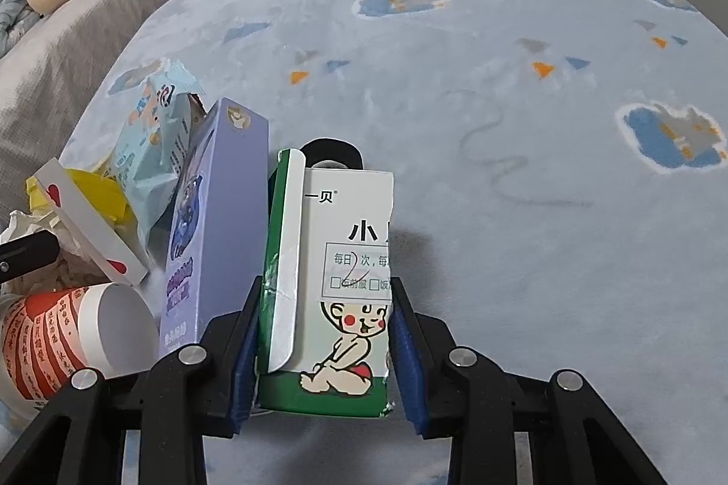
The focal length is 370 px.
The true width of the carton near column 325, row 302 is 1.4 in.
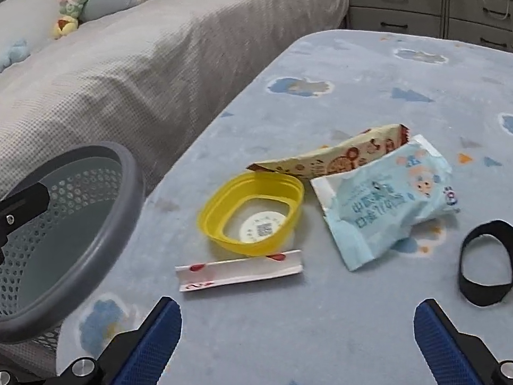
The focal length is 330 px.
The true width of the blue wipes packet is 2.2 in.
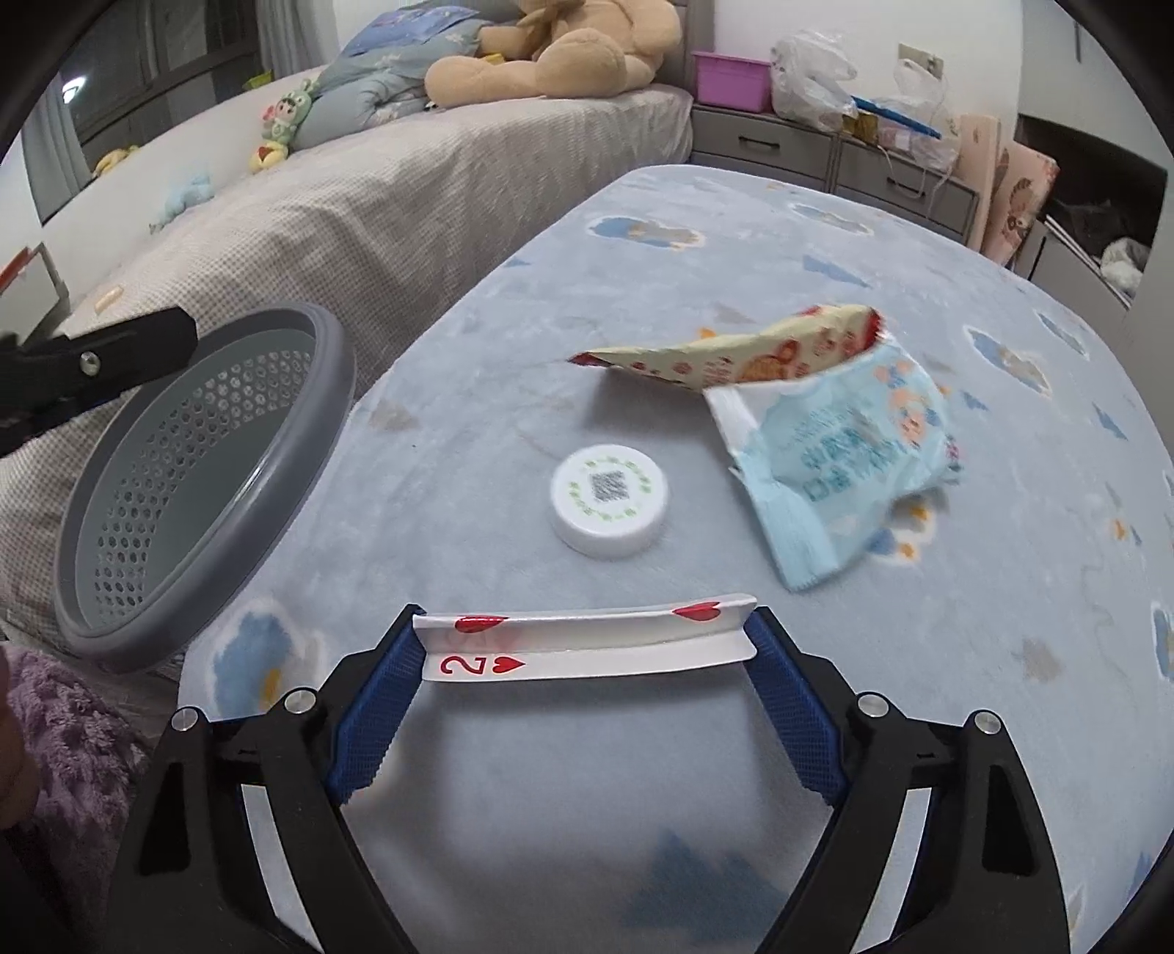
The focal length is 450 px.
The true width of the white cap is 1.4 in.
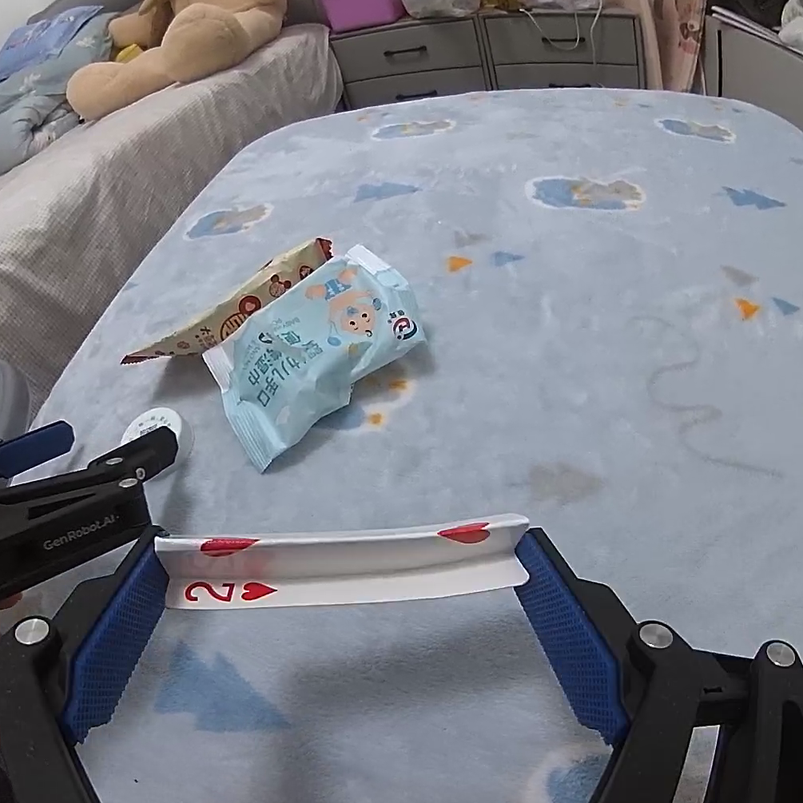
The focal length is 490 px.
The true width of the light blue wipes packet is 2.2 in.
